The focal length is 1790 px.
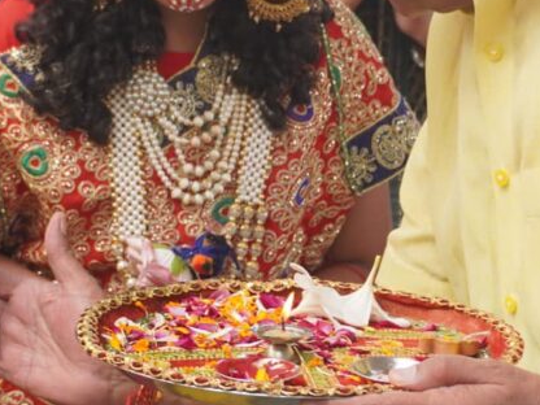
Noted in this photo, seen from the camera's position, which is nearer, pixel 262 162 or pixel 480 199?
pixel 480 199

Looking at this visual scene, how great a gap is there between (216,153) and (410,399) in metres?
1.04

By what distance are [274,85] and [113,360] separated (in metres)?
0.96

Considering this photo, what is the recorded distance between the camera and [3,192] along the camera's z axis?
266 centimetres

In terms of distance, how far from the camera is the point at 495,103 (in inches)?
79.6

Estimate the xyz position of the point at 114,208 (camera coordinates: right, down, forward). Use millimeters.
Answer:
(-231, 9, 2656)

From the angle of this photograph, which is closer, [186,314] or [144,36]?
[186,314]

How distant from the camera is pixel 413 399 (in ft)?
5.65

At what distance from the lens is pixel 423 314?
2143mm

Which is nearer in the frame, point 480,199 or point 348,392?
point 348,392

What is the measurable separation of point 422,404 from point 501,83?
0.45 metres

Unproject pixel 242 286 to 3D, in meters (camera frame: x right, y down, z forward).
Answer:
(-0.04, 0.11, 2.27)

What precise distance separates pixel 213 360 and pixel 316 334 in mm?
149

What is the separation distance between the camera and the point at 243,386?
175 cm

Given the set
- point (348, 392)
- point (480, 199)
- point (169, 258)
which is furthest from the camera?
point (169, 258)

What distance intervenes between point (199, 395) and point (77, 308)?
67 cm

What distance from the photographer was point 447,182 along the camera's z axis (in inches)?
88.5

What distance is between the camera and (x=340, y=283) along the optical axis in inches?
90.8

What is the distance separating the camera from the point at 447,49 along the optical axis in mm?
2206

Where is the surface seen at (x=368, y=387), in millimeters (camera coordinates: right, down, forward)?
(97, 184, 1776)

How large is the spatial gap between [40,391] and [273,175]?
531 millimetres

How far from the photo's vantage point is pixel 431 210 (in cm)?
233

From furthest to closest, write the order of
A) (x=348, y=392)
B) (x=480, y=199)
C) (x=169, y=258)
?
(x=169, y=258), (x=480, y=199), (x=348, y=392)
